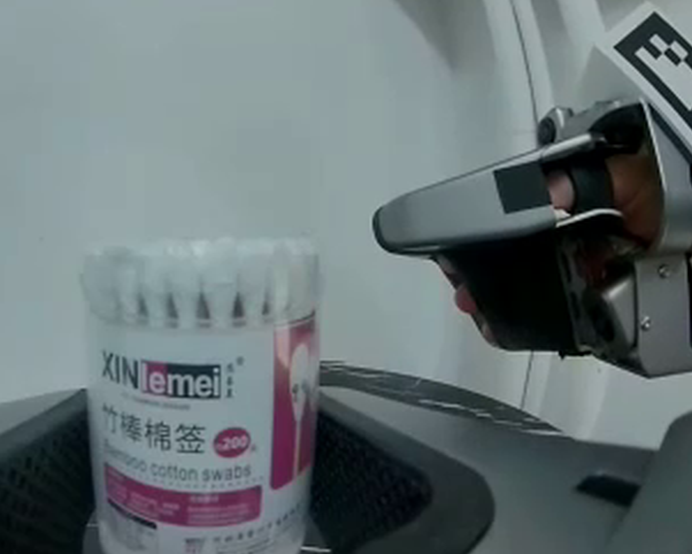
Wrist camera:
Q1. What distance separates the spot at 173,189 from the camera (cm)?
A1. about 63.6cm

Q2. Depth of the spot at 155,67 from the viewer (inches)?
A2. about 22.5in

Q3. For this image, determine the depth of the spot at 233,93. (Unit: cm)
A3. about 69.8cm

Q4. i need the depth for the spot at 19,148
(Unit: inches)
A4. about 16.5in

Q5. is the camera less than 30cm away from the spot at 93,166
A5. nope

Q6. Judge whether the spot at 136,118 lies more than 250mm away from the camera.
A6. yep

